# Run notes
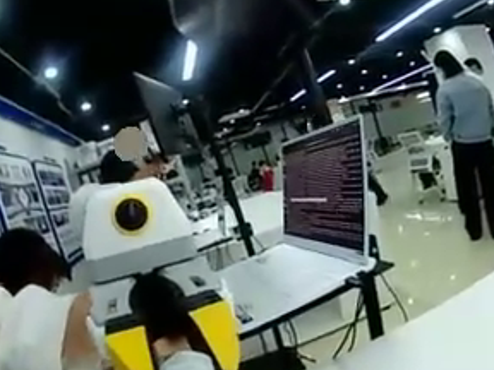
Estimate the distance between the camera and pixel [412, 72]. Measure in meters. 5.5m
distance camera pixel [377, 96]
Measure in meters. 5.6m
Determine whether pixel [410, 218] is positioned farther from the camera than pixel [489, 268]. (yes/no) yes
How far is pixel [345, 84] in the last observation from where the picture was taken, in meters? 5.8m
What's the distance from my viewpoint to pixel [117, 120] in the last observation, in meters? 4.7m
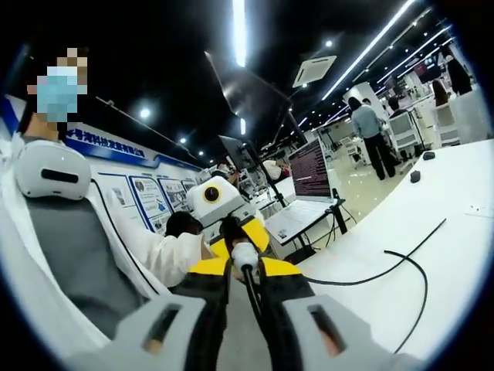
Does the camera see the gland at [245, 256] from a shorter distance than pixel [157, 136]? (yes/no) yes
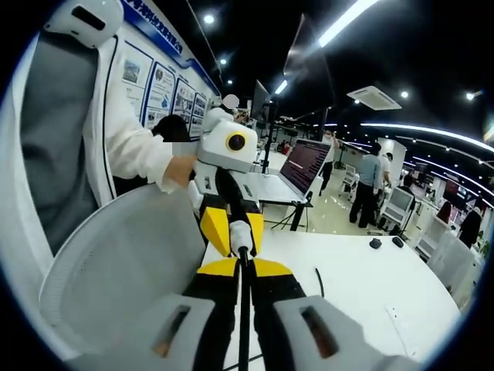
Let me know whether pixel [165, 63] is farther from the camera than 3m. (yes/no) no
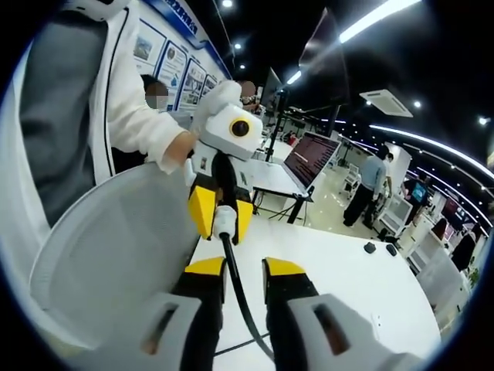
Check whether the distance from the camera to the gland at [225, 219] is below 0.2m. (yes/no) yes
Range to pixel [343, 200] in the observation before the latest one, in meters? 3.8m
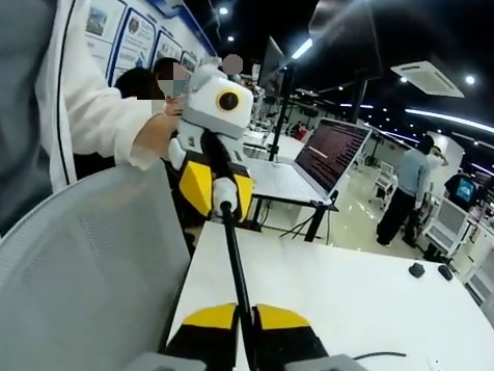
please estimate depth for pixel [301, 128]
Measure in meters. 4.7m
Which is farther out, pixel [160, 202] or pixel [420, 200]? pixel [420, 200]
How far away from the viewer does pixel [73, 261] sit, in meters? 0.2m
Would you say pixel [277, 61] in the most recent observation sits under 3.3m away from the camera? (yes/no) yes
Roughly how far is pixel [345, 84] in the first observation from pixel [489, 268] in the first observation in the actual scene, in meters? 4.3m
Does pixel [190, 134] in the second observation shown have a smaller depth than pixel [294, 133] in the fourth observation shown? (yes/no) yes
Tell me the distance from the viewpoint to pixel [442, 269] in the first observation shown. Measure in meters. 2.4m
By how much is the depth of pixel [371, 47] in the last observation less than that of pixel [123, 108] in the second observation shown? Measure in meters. 1.3m
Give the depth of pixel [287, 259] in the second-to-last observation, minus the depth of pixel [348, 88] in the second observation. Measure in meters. -4.0m
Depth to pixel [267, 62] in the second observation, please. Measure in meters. 2.2m
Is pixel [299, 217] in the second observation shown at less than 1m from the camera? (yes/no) yes
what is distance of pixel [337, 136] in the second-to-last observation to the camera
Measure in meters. 5.1m
